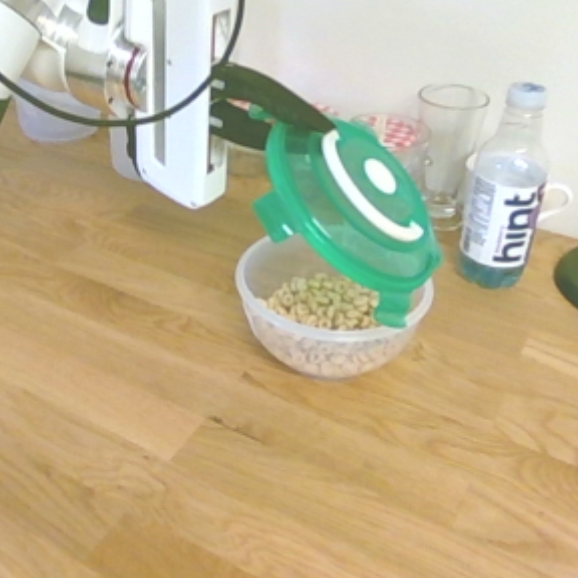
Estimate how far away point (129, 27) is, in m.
0.588
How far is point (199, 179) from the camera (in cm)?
62.6
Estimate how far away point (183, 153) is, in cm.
62.3
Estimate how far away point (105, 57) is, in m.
0.602
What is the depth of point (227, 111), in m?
0.590
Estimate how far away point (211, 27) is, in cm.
57.4
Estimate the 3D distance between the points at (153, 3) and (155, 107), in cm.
8.5
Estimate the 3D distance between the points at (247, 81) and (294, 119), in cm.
4.9
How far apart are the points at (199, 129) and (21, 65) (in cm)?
14.6
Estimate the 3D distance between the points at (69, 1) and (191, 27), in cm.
12.2
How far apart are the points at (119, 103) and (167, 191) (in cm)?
8.5
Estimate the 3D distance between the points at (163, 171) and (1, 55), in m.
0.160
